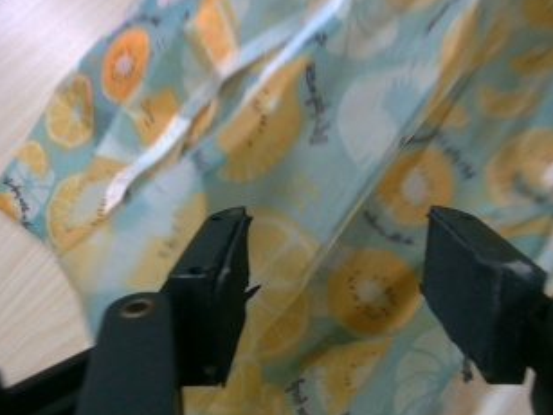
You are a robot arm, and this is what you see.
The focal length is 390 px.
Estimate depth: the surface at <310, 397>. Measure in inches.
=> ~7.5 inches
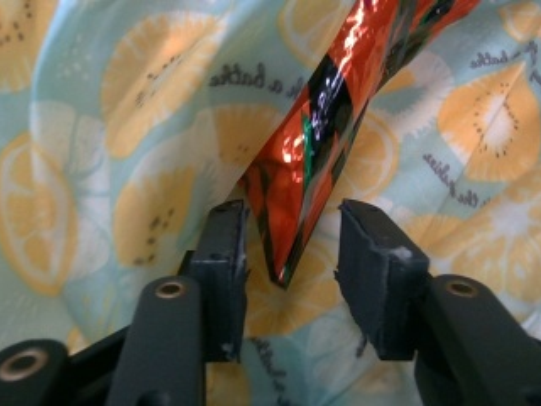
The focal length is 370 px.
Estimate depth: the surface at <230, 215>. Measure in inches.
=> ~3.6 inches
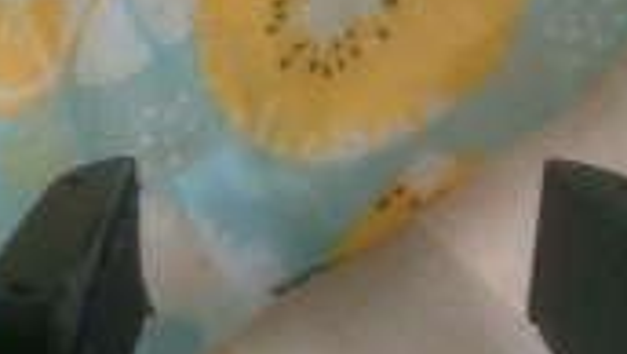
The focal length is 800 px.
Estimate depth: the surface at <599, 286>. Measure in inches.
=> ~3.4 inches
